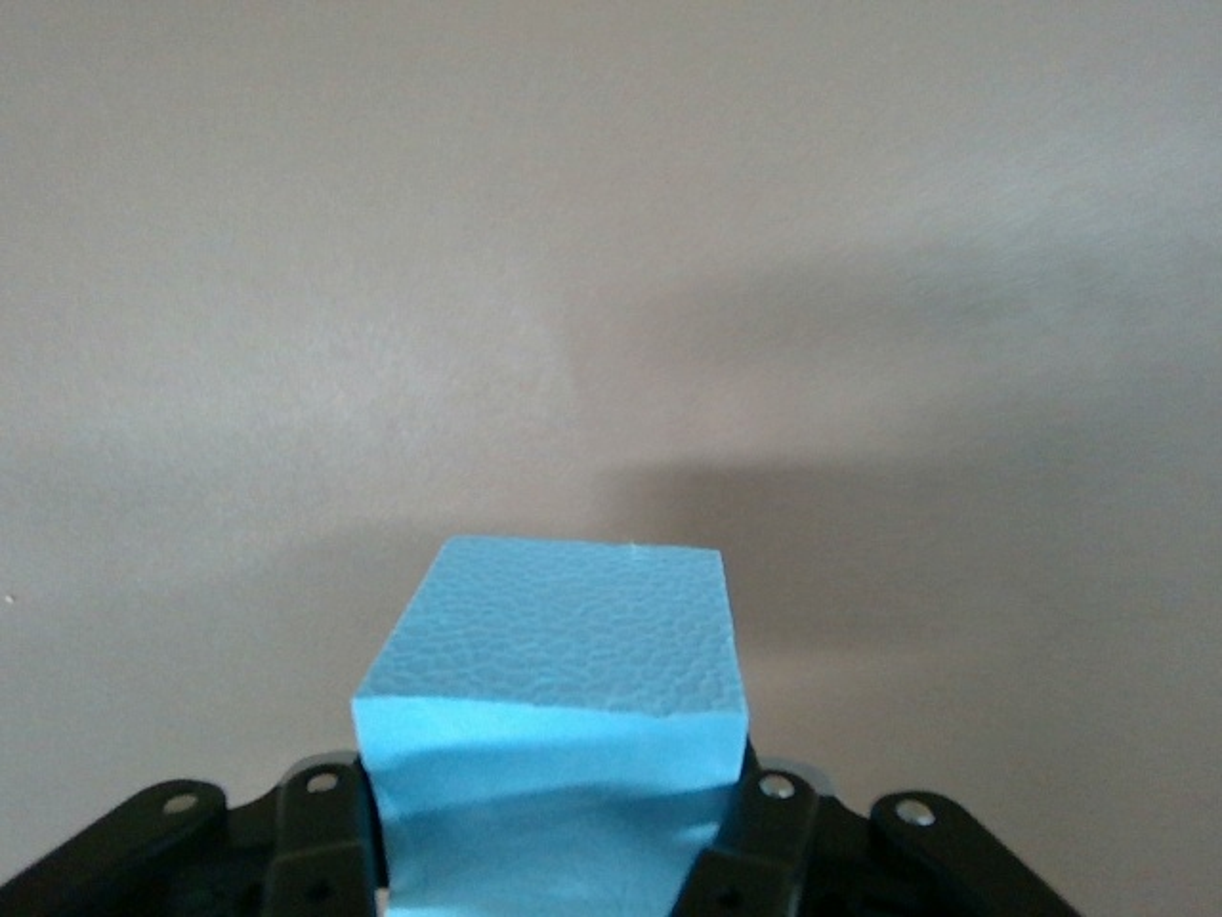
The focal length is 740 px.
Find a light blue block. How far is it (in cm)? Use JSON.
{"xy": [548, 707], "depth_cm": 10.7}
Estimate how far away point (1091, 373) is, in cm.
24.2
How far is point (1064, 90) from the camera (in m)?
0.229
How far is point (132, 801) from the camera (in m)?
0.107
